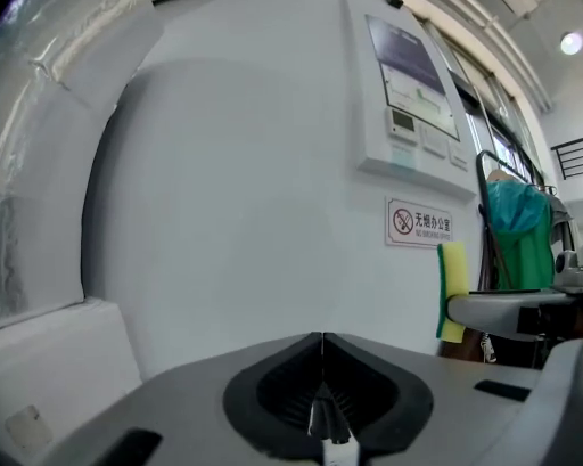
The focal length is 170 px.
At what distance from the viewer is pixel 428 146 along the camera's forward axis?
344 millimetres

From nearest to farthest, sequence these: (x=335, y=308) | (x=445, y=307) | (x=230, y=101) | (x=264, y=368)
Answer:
1. (x=264, y=368)
2. (x=445, y=307)
3. (x=335, y=308)
4. (x=230, y=101)

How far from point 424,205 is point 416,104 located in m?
0.311

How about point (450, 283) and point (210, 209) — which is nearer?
point (450, 283)

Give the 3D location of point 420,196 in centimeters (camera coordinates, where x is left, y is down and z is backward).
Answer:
(-34.1, -10.7, -38.1)

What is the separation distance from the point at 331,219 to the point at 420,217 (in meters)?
0.253

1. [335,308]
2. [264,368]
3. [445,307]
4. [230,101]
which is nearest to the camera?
[264,368]

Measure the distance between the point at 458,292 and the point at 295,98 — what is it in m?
0.493

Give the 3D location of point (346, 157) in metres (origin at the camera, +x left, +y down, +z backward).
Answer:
(-0.123, -0.177, -0.371)

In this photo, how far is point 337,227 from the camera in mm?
348

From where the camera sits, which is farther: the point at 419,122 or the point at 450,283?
the point at 419,122

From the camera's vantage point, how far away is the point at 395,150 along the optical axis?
0.336 m

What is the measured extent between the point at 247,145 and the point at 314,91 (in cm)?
23.8

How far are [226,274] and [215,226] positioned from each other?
91 mm

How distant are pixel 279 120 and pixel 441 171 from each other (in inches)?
16.85

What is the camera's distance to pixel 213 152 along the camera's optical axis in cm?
34.0

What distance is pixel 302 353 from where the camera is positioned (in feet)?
0.260

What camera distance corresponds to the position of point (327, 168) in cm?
36.2

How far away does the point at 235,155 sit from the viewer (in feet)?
1.127

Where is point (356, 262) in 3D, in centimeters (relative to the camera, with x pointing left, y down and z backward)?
(-13.8, 6.2, -34.2)

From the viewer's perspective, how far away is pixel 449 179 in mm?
344

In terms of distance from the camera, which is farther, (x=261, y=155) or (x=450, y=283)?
(x=261, y=155)

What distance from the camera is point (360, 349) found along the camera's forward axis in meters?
0.074
